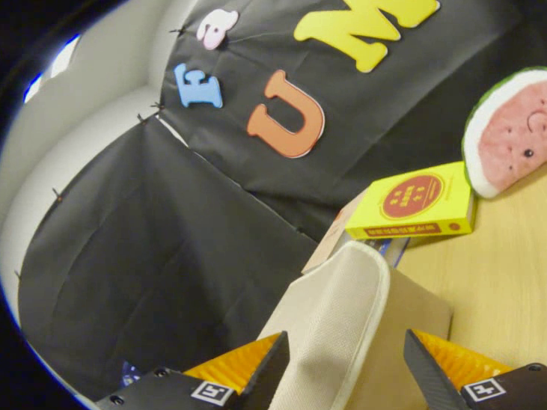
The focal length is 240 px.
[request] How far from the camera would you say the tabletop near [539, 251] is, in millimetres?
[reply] 136 millimetres or so.
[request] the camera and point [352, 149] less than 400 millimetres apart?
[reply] no
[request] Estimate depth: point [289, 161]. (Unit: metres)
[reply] Approximately 0.941 metres.
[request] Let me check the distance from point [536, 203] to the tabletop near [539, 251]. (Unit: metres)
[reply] That's roughly 0.102 metres.
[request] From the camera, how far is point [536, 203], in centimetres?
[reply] Roughly 17.7 centimetres from the viewpoint.
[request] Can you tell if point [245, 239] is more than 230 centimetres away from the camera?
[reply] no
